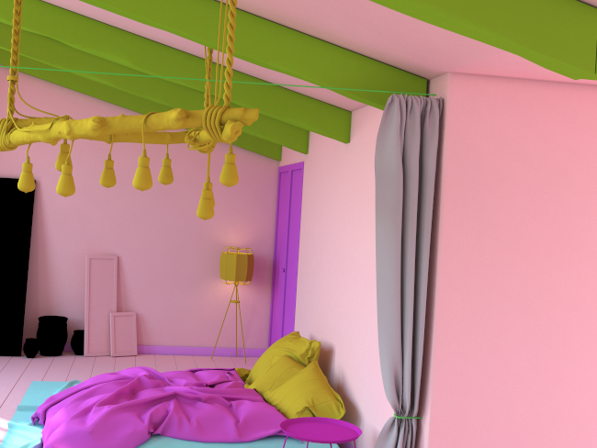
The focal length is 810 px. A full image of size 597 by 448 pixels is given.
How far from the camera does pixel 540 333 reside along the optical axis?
17.2 feet

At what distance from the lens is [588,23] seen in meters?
3.39

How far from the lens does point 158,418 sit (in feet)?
20.7

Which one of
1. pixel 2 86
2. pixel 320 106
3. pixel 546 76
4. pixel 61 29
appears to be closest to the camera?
pixel 546 76

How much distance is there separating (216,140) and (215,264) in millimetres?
6824

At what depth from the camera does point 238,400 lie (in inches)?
267

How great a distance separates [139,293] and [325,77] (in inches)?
243

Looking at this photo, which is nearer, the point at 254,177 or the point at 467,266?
the point at 467,266

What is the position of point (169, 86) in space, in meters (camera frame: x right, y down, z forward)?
(-1.41, -1.50, 8.82)

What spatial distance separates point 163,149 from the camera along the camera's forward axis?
35.0ft

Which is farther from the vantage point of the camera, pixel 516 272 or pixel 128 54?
pixel 128 54

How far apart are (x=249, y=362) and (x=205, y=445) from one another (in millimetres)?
4321

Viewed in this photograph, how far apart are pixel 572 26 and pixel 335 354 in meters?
4.61

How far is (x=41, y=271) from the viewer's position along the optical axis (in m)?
10.4

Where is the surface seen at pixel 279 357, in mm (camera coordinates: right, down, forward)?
(-175, 1228, 7515)

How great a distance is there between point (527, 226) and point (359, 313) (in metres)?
1.96

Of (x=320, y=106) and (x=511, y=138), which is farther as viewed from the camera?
(x=320, y=106)

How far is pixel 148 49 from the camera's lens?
6.97 m

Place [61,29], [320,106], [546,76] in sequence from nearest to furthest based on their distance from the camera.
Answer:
1. [546,76]
2. [61,29]
3. [320,106]

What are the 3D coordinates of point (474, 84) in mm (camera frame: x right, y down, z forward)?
(1093, -872, 5092)

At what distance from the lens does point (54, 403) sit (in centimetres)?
708

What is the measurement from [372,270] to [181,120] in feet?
9.25

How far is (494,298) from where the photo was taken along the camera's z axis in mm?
5160
